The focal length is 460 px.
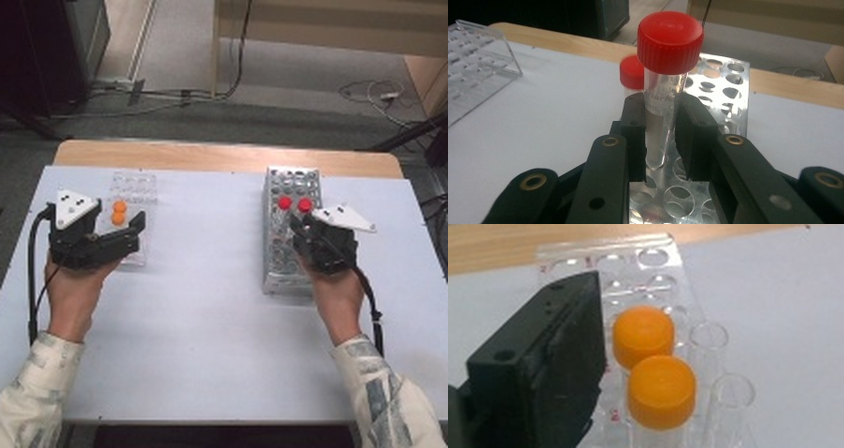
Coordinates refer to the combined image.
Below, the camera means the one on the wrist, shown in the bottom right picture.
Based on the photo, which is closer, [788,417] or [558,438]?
[558,438]

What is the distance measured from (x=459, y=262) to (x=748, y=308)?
244 mm

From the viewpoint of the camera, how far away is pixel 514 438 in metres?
0.07

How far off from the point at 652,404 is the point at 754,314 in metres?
0.21

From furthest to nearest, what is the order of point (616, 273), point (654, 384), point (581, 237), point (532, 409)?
point (581, 237) > point (616, 273) > point (654, 384) > point (532, 409)

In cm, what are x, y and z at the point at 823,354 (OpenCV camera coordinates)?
(12.1, 1.3, 29.8)

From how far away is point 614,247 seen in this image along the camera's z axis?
0.26m

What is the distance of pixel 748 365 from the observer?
29.4 centimetres

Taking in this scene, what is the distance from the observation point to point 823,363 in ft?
0.96

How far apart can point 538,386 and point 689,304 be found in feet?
0.56

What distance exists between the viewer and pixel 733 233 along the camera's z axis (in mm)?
425

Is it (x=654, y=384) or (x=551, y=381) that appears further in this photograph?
(x=654, y=384)

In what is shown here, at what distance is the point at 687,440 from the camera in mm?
182

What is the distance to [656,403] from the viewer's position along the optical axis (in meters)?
0.14

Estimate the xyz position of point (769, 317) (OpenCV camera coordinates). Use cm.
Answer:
(9.0, -1.3, 32.3)

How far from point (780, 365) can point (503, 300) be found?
0.20 m

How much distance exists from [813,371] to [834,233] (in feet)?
0.55

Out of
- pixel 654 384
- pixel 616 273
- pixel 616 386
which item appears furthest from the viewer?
pixel 616 273

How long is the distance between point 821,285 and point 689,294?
0.15 metres

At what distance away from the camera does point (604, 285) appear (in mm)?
244

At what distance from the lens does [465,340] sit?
31.6cm

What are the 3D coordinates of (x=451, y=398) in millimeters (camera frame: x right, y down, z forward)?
(-27, 9, 71)
